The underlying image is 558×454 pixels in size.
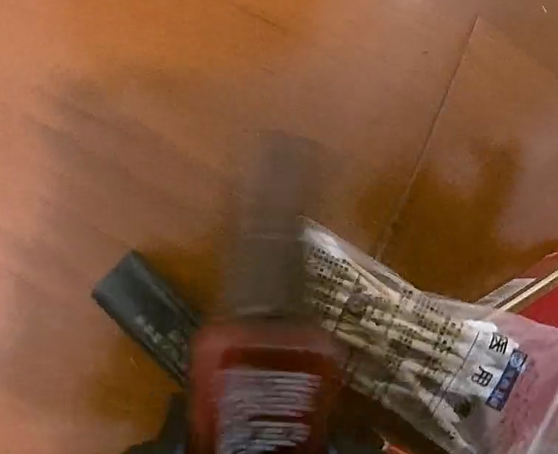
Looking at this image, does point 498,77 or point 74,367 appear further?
point 498,77

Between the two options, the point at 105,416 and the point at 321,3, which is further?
the point at 321,3

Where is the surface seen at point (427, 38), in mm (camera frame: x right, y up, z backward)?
(66, 85, -183)

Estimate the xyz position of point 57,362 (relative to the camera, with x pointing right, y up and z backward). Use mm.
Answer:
(-78, -46, -141)

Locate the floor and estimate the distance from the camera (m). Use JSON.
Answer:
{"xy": [28, 89], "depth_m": 0.149}

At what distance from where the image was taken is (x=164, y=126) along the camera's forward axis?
15.7cm

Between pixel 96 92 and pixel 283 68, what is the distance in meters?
0.071

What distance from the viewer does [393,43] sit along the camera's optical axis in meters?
0.179

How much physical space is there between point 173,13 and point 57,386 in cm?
14.8

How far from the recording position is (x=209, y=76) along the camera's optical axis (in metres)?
0.162

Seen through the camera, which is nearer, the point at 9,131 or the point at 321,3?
the point at 9,131

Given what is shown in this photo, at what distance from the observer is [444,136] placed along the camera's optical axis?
0.582ft

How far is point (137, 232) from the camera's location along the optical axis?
15.1 centimetres

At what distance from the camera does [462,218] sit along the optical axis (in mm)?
175

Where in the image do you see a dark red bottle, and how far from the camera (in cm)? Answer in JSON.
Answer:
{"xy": [260, 445], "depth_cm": 9.1}

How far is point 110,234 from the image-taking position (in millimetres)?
149

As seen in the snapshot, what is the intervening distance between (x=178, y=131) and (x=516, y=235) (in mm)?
146

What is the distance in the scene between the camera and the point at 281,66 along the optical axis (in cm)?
16.8

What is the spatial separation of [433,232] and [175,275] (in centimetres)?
9.9
